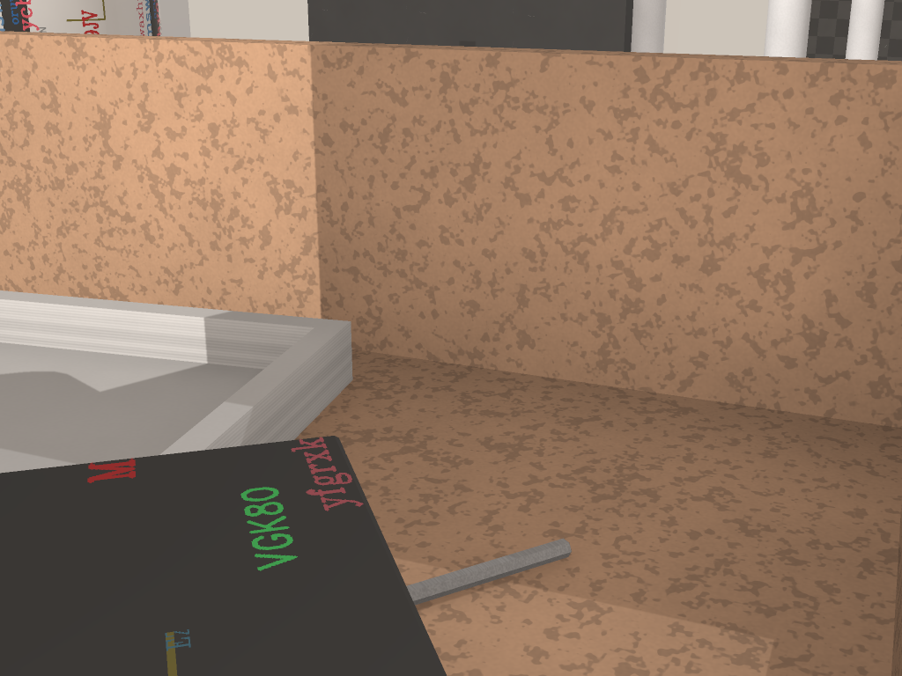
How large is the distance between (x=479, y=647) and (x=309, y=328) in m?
0.106

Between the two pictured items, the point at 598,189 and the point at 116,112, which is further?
the point at 116,112

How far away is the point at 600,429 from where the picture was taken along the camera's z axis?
227 mm

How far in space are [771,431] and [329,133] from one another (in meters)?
0.118

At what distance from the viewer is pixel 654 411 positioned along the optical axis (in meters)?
0.235

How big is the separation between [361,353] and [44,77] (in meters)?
0.108

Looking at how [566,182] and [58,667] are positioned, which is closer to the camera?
[58,667]

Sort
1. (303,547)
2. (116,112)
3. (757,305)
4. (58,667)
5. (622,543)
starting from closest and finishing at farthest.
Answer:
(58,667)
(303,547)
(622,543)
(757,305)
(116,112)

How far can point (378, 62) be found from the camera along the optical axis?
0.809 ft

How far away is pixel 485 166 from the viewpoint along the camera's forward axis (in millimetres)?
244

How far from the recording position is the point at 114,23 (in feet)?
1.052

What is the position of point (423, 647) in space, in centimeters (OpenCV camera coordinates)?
(-0.3, 3.0, 10.8)

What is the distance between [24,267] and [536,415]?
157mm

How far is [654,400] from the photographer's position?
9.48 inches

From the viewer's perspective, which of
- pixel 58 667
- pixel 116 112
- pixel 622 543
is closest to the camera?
pixel 58 667

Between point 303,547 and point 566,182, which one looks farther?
point 566,182

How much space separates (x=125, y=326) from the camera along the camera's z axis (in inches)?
10.11

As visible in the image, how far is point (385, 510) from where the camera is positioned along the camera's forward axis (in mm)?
194

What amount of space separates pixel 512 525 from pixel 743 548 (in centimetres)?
3.8

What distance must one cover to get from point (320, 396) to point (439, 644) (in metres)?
0.087

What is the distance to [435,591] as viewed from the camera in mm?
166

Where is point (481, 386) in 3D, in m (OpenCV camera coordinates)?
(0.007, 0.011, 0.249)

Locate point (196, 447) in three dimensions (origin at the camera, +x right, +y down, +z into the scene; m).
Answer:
(-0.042, 0.018, 0.185)
